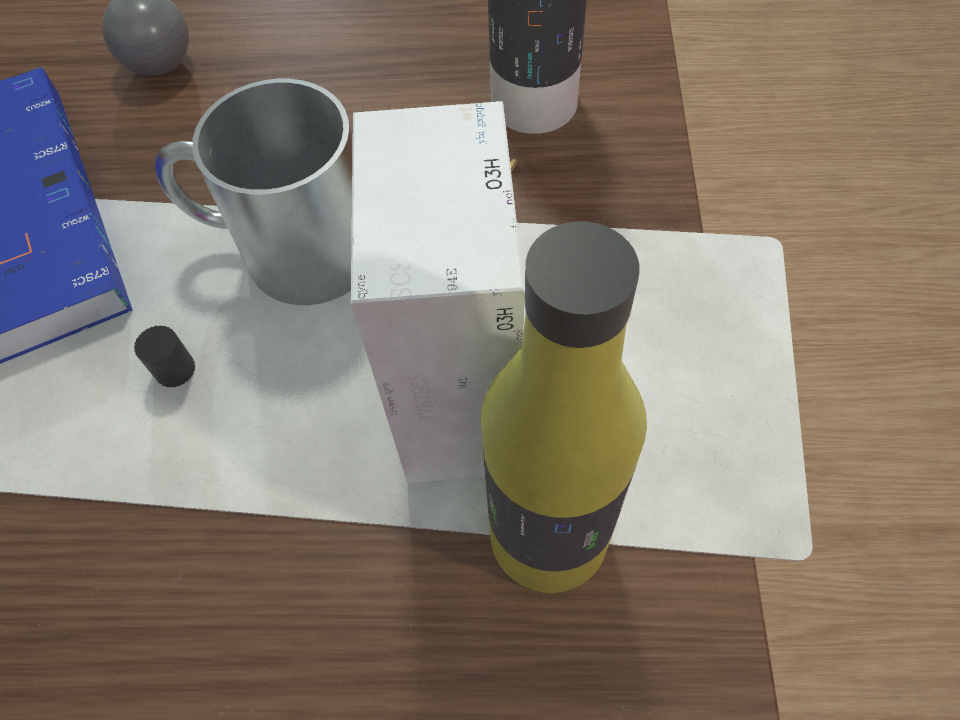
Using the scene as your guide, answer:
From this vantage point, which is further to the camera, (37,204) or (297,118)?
(37,204)

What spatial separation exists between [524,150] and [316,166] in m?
0.140

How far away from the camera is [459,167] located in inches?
12.18

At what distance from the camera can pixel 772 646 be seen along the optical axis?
1.012 metres

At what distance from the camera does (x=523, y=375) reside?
0.258 meters

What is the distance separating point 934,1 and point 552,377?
1734 millimetres

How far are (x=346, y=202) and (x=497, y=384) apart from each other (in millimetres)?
196

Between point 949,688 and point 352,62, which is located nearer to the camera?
point 352,62

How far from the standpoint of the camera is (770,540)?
41.1 cm

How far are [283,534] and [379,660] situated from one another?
82mm

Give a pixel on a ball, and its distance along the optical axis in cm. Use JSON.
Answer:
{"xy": [145, 35], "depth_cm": 55.2}

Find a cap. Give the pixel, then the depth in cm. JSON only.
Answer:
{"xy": [164, 356], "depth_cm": 44.2}

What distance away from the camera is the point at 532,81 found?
51.5cm

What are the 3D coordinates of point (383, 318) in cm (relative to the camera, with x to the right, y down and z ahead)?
(-3.4, -1.5, 29.1)

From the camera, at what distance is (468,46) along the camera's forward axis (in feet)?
1.965

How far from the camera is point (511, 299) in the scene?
0.940ft

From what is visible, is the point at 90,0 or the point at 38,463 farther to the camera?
the point at 90,0

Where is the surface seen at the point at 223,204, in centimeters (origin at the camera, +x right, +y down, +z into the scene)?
(-13.3, -8.0, 42.3)

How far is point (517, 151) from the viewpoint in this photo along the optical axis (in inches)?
21.53
